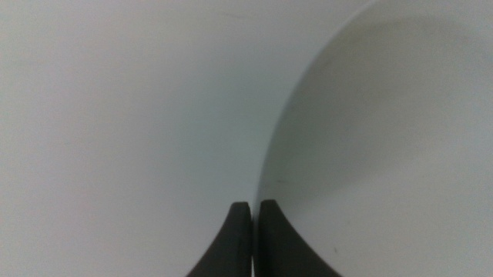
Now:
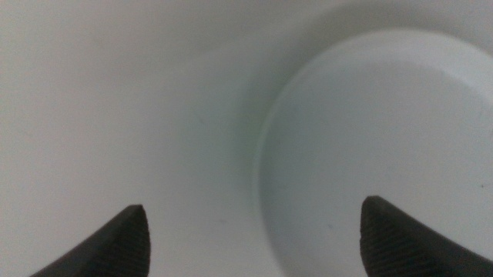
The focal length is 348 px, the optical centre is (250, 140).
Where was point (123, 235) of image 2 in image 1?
on the gripper
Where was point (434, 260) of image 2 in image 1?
on the gripper
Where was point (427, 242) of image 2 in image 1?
on the gripper
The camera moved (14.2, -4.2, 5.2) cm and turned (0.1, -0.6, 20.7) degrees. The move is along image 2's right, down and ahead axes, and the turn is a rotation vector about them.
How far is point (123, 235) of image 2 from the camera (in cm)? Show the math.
Same point in image 1: it moves with the camera, so can't triangulate
Depth: about 9.7 cm
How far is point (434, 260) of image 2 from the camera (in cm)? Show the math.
Same point in image 1: it moves with the camera, so can't triangulate
Depth: about 7.8 cm
